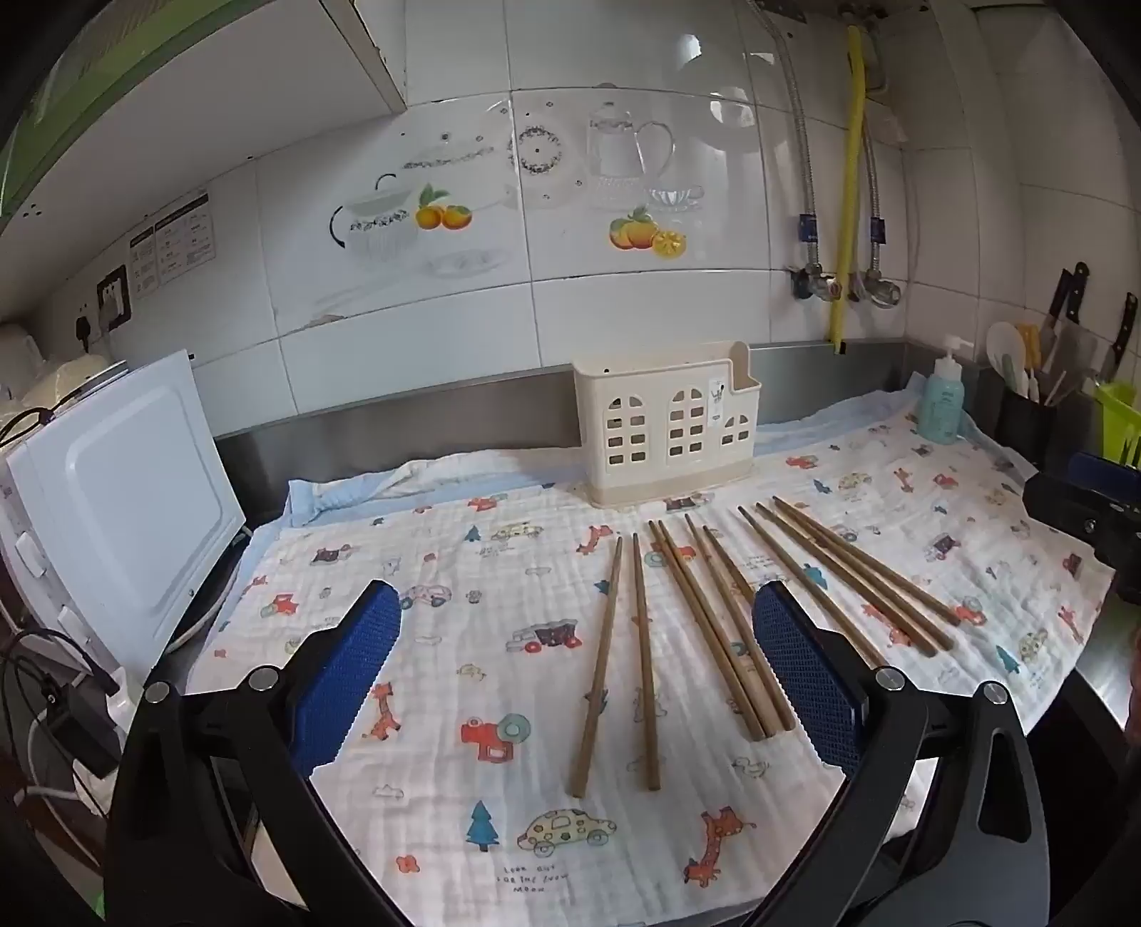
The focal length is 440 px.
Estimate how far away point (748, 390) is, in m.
0.425
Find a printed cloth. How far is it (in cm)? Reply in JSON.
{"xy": [446, 786], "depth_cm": 19.5}
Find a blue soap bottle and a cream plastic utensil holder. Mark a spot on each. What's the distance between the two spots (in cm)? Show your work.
Blue soap bottle: at (940, 407), depth ≈ 47.0 cm
Cream plastic utensil holder: at (667, 423), depth ≈ 41.7 cm
Difference across the image ≈ 44.2 cm
Depth difference = 47.0 - 41.7 = 5.3 cm
Distance = √(difference across the image² + depth difference²) = √(44.2² + 5.3²) = 44.5 cm
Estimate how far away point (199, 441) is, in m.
0.375
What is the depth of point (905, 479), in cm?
41.9
